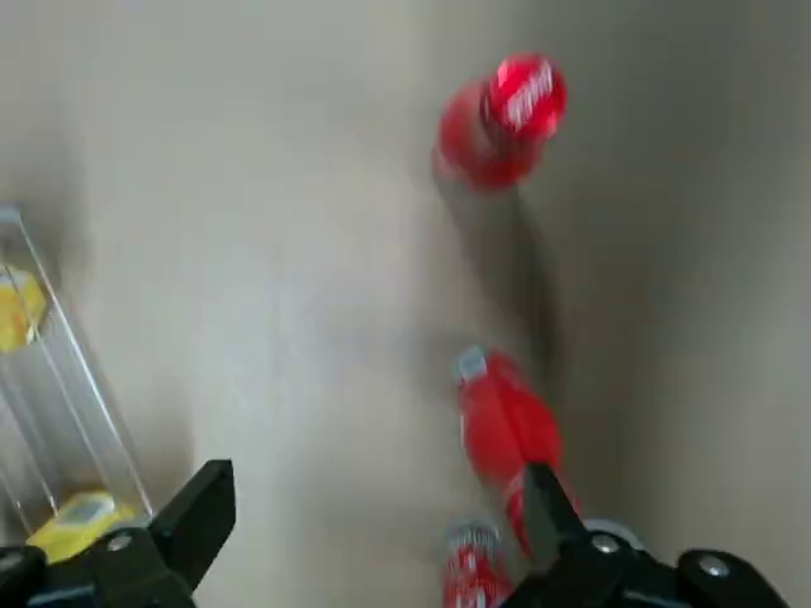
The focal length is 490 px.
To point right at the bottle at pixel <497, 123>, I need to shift 0.04 m right and 0.11 m up.
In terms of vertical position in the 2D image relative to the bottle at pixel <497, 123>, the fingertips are further down.
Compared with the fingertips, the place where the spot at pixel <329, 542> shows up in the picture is lower.
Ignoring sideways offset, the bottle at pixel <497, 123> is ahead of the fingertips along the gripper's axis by 0.03 m.
